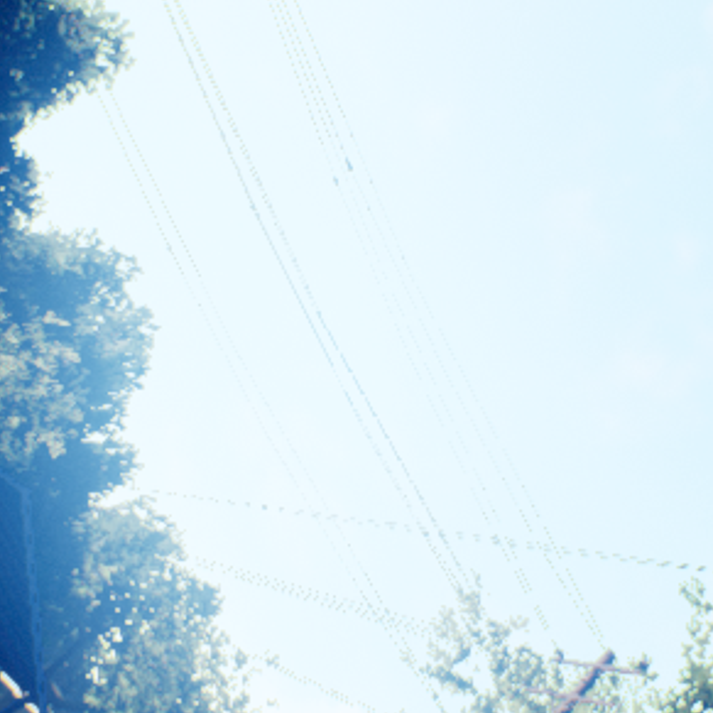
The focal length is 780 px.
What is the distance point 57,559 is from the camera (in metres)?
66.2

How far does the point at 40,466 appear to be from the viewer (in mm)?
71036

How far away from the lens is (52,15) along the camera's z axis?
60096mm

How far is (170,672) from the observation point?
64629mm
